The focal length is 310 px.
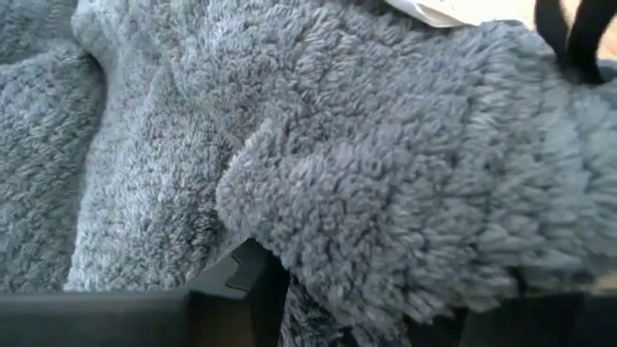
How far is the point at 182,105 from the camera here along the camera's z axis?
13.8cm

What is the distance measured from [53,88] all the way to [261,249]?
0.188 metres

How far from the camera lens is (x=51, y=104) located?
0.178 m

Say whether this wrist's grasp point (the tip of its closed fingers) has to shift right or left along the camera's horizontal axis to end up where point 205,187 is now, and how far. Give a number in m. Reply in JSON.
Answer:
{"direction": "left", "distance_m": 0.051}

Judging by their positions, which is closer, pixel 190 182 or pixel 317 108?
pixel 317 108

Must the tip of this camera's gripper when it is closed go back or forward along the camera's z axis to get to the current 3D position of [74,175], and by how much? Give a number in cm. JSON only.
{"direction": "forward", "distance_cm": 6.0}

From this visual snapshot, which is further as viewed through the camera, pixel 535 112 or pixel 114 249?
pixel 114 249

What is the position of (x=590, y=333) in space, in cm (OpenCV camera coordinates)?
(3.3, 1.8, 3.7)

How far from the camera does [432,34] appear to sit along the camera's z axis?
7.6 centimetres

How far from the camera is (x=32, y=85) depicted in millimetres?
179

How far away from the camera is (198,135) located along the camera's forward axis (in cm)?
13.0

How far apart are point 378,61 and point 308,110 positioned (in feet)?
0.070

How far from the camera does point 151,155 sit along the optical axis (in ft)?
0.455

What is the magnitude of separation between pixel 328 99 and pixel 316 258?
0.127 ft

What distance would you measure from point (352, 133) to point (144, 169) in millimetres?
105

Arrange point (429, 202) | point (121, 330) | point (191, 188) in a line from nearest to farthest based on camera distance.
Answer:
point (121, 330) → point (429, 202) → point (191, 188)

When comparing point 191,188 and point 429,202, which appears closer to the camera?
point 429,202

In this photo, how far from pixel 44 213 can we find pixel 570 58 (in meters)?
0.218

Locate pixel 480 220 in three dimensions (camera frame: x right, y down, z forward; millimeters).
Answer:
(30, 8, 54)

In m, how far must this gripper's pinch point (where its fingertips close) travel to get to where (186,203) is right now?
0.060

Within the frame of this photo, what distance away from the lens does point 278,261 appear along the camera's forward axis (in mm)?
73

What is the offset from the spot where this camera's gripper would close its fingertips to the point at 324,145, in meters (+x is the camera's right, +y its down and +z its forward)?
(-0.007, -0.027, -0.032)

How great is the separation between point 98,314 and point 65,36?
0.234 metres

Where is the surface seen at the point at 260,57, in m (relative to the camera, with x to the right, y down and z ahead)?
(-0.015, -0.035, 0.091)

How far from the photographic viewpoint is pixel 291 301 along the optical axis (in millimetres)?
84

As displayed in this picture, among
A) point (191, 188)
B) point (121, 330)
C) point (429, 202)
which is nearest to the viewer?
point (121, 330)

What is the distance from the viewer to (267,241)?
73 millimetres
